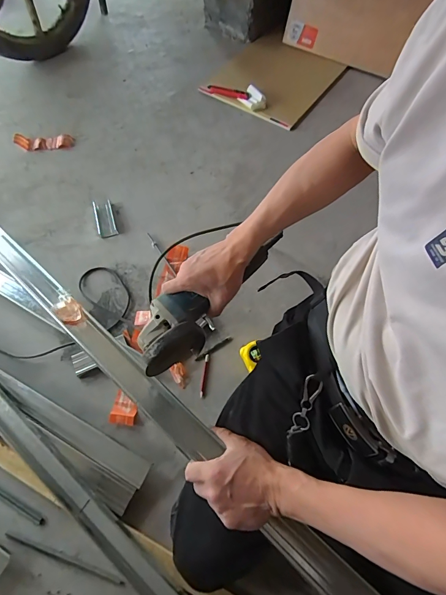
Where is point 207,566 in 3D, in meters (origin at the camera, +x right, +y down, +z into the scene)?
(-0.023, 0.405, 0.544)

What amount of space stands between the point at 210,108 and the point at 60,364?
37.64 inches

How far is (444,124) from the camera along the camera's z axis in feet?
0.820

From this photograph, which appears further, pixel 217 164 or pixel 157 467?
pixel 217 164

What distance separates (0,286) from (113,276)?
0.861 feet

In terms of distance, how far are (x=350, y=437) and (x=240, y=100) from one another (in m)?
1.147

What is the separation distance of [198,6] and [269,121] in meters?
0.812

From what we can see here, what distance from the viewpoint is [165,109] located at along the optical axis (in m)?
1.197

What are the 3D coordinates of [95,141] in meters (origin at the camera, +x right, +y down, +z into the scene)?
(-0.408, -0.497, 1.103)

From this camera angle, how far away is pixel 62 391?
74.4 centimetres

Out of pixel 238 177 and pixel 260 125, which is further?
pixel 260 125

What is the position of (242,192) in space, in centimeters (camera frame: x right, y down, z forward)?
(5.7, -30.4, 100.9)

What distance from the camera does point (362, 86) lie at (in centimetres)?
121.0

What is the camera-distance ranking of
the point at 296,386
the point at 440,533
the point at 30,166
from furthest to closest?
1. the point at 30,166
2. the point at 296,386
3. the point at 440,533

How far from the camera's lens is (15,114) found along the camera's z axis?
1.134 m

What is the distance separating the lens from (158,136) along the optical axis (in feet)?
3.713

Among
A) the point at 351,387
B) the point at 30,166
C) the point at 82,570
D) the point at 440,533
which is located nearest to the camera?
the point at 440,533

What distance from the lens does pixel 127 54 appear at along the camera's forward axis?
4.401 ft

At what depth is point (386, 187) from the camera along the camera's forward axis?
31.2cm

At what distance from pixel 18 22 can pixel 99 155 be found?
818mm

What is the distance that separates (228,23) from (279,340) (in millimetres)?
1450

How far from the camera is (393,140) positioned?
0.285 meters

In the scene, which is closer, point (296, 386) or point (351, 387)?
point (351, 387)
